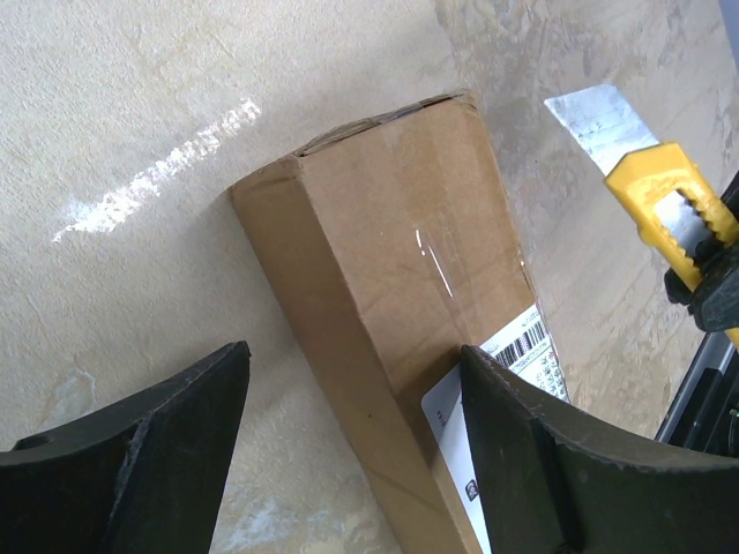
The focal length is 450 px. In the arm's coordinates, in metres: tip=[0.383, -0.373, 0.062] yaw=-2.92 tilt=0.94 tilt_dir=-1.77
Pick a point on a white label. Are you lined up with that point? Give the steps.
White label: at (522, 346)
Going straight down, the gripper lands at: (352, 354)
Offset right in the picture ≈ 0.063 m
Offset up in the picture ≈ -0.001 m
Picture right, in the arm's axes = (cos(yaw), sin(yaw)) = (cos(-2.92), sin(-2.92)) = (-0.976, -0.220)
Picture up, in the arm's axes = (-sin(yaw), cos(yaw)) = (0.220, -0.976)
Move = offset right * picture right + offset up * picture up = 0.063 * (-0.976, -0.220) + (-0.001) * (0.220, -0.976) = (-0.062, -0.013) m
Target = tip + move = (0.383, -0.373) + (-0.062, -0.013) = (0.321, -0.386) m
Length of the move = sqrt((-0.062)^2 + (-0.013)^2) = 0.063 m
Lined up (within 0.02 m)? 0.063 >= 0.02, so no
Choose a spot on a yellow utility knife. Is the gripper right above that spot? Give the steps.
Yellow utility knife: at (655, 181)
Going straight down, the gripper lands at: (352, 354)
Offset right in the picture ≈ 0.079 m
Offset up in the picture ≈ 0.055 m
Picture right, in the arm's axes = (cos(yaw), sin(yaw)) = (cos(-2.92), sin(-2.92)) = (-0.976, -0.220)
Picture up, in the arm's axes = (-sin(yaw), cos(yaw)) = (0.220, -0.976)
Move = offset right * picture right + offset up * picture up = 0.079 * (-0.976, -0.220) + 0.055 * (0.220, -0.976) = (-0.065, -0.071) m
Target = tip + move = (0.383, -0.373) + (-0.065, -0.071) = (0.318, -0.444) m
Length of the move = sqrt((-0.065)^2 + (-0.071)^2) = 0.096 m
Lined up (within 0.02 m)? 0.096 >= 0.02, so no
